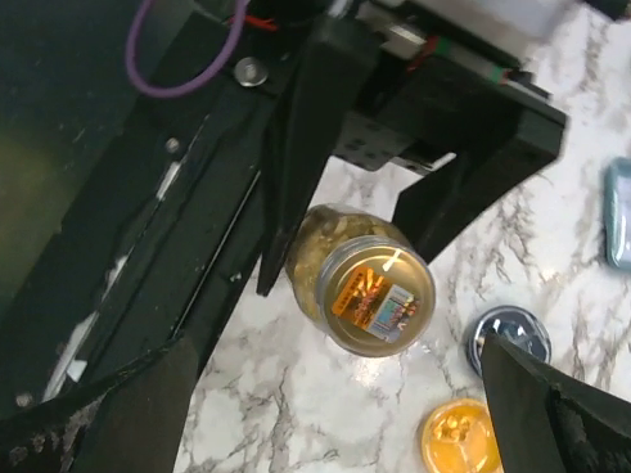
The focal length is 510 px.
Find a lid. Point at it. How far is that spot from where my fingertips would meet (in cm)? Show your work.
Where the fingertips would meet: pixel (336, 352), depth ≈ 14.9 cm
Lid: pixel (374, 285), depth ≈ 16.4 cm
Forward = object depth − fingertip depth = 16.4 − 14.9 = 1.5 cm
Right of the fingertips ≈ 1.2 cm
Down from the fingertips ≈ -1.9 cm
Straight-line distance = √(forward² + right² + down²) = √(1.5² + 1.2² + (-1.9)²) = 2.7 cm
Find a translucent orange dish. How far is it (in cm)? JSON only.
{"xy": [460, 450], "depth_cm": 42.3}
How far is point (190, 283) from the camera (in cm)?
42.8
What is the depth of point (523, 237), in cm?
48.4
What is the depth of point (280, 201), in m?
0.205
